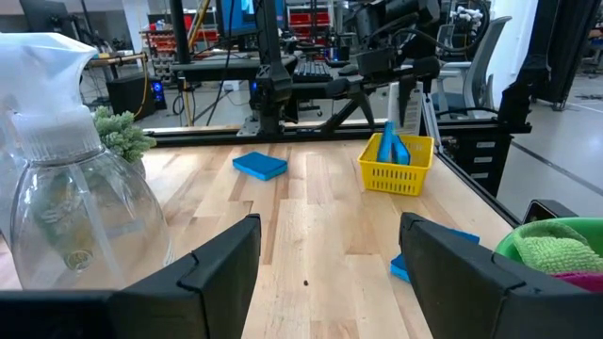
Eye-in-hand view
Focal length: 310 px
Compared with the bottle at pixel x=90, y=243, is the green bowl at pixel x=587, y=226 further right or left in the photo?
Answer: Right
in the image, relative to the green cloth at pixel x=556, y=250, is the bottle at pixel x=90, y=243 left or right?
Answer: Left
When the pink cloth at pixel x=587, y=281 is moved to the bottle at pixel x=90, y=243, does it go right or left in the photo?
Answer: Left
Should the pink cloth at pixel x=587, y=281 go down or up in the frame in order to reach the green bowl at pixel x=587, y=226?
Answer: Up
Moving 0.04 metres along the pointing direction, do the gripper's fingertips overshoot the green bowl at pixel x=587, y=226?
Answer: Nope
